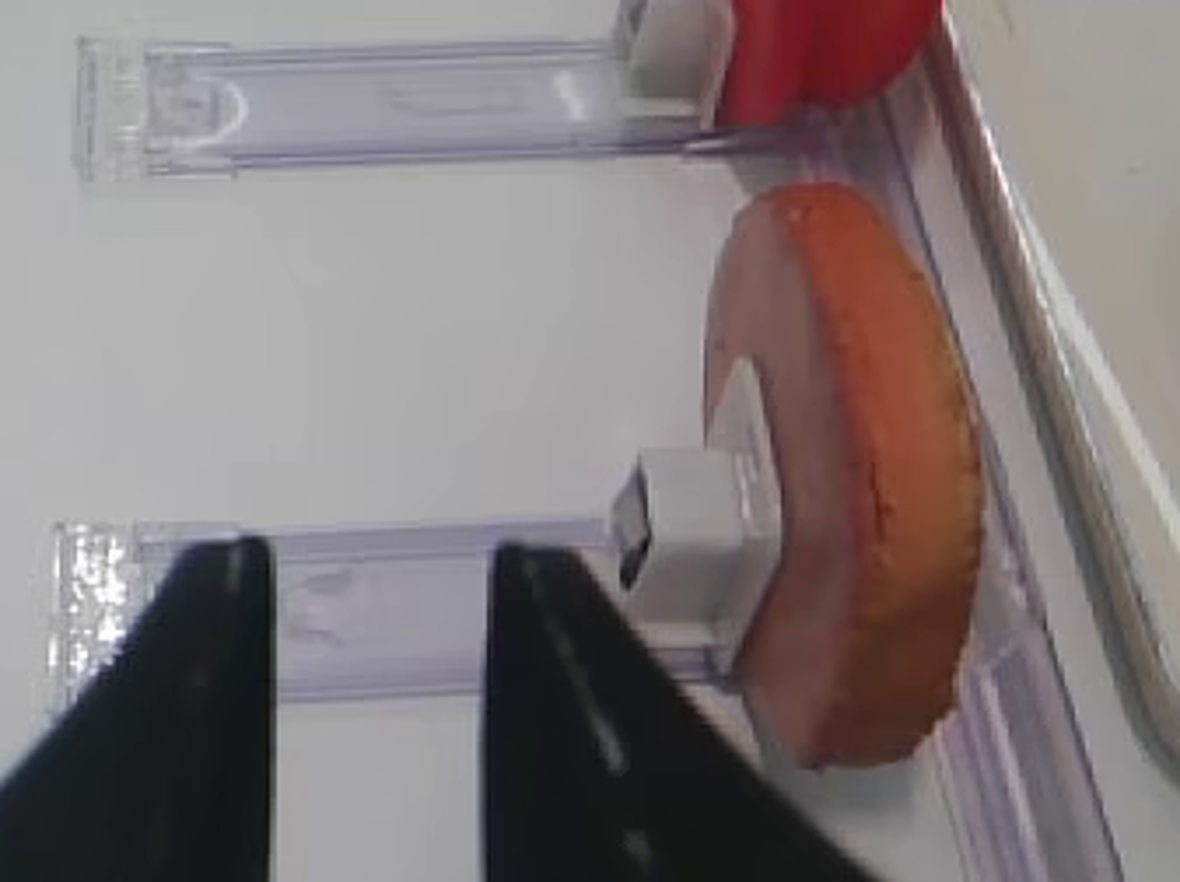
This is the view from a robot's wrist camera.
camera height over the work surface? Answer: approximately 31 cm
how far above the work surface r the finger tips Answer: approximately 20 cm
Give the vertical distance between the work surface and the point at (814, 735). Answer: approximately 4 cm
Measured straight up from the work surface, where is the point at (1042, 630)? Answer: approximately 0 cm
